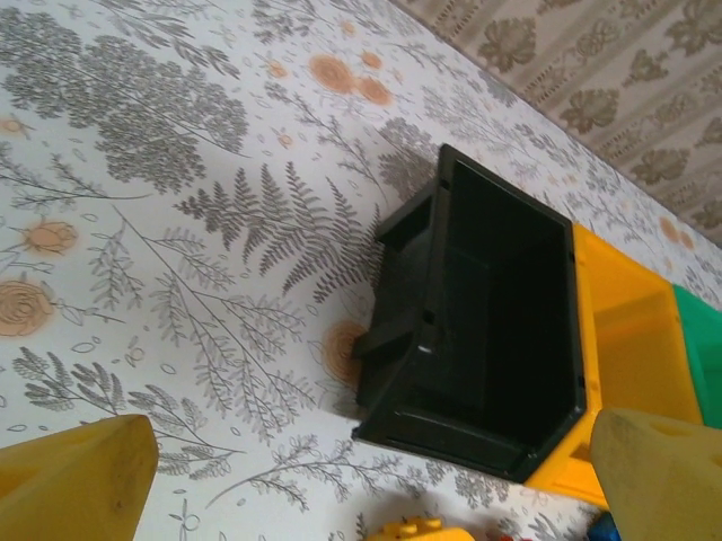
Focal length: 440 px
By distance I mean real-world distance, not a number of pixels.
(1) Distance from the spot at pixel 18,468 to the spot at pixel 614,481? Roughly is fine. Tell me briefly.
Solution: Somewhere around 108 mm.
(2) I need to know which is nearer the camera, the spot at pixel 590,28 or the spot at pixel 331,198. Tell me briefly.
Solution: The spot at pixel 331,198 is closer.
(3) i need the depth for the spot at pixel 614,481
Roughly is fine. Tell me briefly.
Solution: Approximately 87 mm.
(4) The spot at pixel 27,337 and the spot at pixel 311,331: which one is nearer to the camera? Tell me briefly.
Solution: The spot at pixel 27,337 is the nearer one.
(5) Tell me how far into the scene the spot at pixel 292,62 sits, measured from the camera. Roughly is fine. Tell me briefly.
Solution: I'd estimate 354 mm.
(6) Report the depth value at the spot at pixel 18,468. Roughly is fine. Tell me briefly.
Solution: Somewhere near 71 mm.
